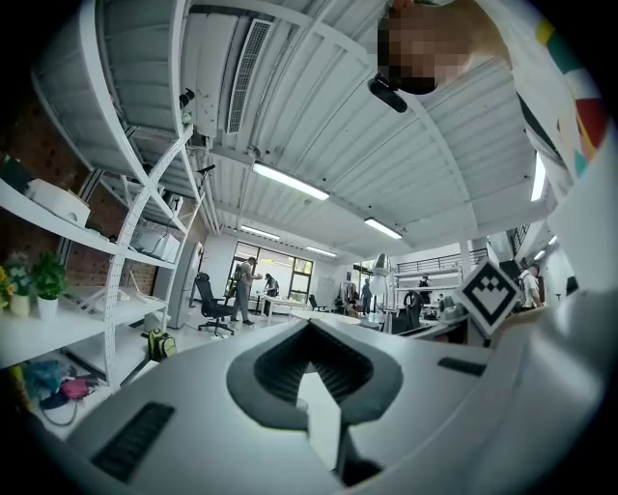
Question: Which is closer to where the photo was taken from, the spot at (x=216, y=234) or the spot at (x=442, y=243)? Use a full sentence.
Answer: Looking at the spot at (x=216, y=234) and the spot at (x=442, y=243), what sits nearer the lens is the spot at (x=442, y=243).

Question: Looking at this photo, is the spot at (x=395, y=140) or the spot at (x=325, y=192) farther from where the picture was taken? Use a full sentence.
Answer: Measured from the camera, the farther of the spot at (x=395, y=140) and the spot at (x=325, y=192) is the spot at (x=325, y=192).

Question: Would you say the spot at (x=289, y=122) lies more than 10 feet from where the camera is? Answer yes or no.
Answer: No

